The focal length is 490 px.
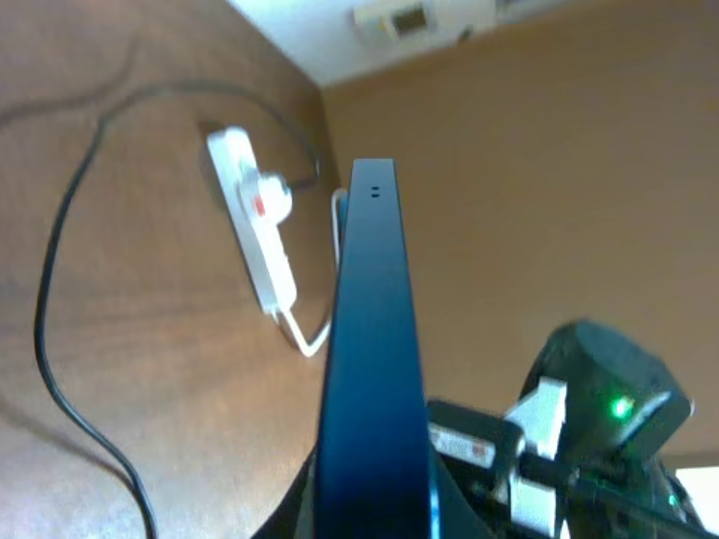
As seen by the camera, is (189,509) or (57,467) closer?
(57,467)

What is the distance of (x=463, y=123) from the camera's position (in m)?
0.92

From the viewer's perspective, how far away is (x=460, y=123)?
3.017 feet

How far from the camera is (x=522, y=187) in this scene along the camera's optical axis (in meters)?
0.89

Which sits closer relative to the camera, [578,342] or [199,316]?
[578,342]

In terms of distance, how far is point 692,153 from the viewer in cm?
80.5

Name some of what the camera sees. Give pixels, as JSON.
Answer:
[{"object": "small pale fixture", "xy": [408, 18]}]

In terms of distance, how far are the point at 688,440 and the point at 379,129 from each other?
0.80 meters

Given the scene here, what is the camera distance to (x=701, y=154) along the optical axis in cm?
80.0

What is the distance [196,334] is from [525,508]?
13.06 inches

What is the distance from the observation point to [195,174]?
49.7cm

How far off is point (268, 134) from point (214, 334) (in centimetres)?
33.9

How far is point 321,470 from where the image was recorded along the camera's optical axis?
0.221 feet

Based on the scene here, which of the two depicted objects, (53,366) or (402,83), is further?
(402,83)

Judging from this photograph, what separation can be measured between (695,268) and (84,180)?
90.3 cm

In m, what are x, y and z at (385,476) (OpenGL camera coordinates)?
(0.003, -0.027, -0.063)

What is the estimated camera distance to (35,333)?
0.974ft

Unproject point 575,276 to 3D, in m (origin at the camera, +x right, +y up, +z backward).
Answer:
(0.394, -0.012, -0.867)
